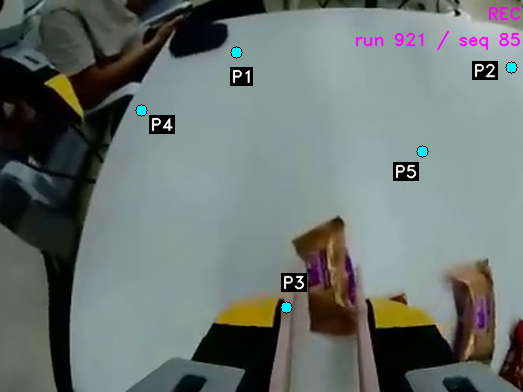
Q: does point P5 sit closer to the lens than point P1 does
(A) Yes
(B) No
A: (A)
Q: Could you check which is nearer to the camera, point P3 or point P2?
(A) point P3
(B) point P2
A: (A)
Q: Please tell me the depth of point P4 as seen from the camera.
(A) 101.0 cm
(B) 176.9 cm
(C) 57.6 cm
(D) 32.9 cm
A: (D)
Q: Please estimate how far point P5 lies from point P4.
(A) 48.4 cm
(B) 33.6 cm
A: (B)
